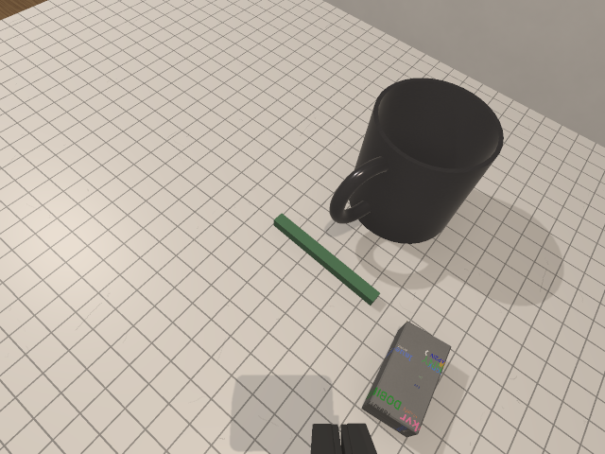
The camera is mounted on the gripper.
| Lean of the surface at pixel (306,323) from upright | 90° |
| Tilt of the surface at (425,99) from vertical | 0° |
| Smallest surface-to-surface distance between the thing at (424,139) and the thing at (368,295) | 21 millimetres |
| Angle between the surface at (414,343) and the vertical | 90° |
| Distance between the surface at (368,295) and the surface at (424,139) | 135 millimetres |
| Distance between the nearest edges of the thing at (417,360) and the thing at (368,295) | 24 millimetres |
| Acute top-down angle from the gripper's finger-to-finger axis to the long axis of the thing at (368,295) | 42° |
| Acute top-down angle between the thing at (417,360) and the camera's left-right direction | 59° |
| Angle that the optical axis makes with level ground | 58° |
